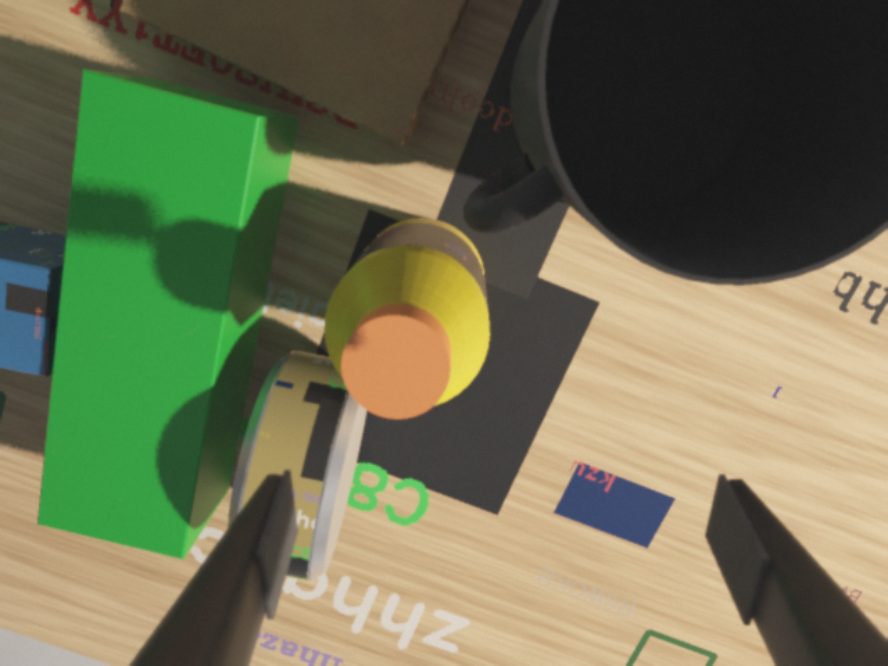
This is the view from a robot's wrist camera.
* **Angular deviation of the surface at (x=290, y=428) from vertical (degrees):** 47
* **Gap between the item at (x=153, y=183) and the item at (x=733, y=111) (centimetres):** 7.1
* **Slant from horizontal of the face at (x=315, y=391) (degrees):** 65
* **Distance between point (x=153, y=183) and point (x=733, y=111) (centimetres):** 21.5
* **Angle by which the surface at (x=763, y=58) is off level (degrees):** 89
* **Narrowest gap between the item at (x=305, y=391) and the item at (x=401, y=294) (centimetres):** 0.7
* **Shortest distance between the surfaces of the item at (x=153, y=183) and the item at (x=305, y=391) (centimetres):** 1.8
